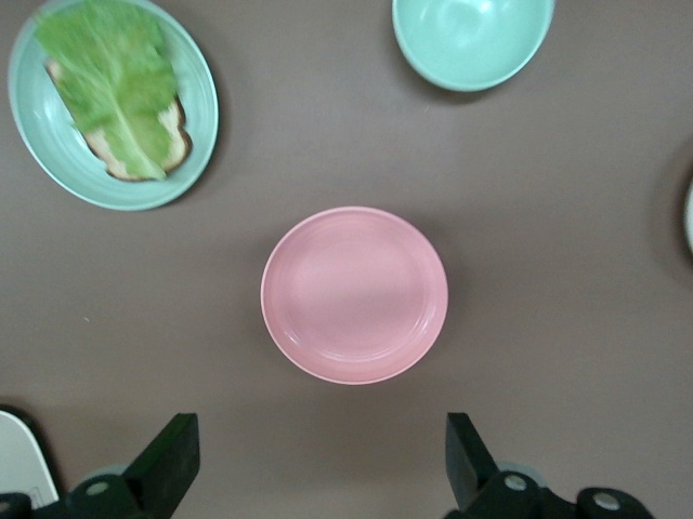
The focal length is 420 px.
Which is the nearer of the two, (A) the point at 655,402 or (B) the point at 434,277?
(B) the point at 434,277

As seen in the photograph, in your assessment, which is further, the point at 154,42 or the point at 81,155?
the point at 81,155

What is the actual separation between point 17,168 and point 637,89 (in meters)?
0.638

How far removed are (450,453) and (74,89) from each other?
453 mm

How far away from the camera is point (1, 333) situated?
48.3cm

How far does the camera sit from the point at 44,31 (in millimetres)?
376

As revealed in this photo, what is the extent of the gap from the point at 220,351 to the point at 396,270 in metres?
0.224

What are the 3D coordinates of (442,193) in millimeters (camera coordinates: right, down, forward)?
(97, -75, 439)

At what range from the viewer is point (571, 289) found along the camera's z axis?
0.460 metres

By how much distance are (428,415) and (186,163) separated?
39.2cm

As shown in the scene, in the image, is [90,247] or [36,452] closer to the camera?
[90,247]

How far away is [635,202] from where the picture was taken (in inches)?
17.20

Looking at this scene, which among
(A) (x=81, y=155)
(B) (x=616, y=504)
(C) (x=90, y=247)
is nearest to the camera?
(B) (x=616, y=504)

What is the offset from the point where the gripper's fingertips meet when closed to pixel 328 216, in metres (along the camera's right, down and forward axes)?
(-0.011, -0.110, 0.262)

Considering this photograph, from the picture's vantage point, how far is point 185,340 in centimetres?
48.2

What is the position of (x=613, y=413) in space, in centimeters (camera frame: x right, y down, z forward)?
(31.4, 17.8, 49.5)

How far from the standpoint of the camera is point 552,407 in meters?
0.494

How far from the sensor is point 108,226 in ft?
1.482

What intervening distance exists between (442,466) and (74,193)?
515 mm

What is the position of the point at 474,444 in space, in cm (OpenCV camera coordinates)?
(3.7, 5.4, 12.4)

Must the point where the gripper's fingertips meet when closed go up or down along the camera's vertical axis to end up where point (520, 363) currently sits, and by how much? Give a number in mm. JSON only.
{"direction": "down", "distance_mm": 53}

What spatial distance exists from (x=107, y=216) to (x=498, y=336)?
0.451 metres

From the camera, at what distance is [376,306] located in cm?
46.1

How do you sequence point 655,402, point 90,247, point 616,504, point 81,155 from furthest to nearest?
point 655,402 → point 90,247 → point 81,155 → point 616,504

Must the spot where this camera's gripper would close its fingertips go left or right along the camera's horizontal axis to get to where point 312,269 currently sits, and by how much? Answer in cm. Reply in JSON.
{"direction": "left", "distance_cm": 3.0}

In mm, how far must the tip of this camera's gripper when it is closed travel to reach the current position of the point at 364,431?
371

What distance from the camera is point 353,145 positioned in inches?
16.89
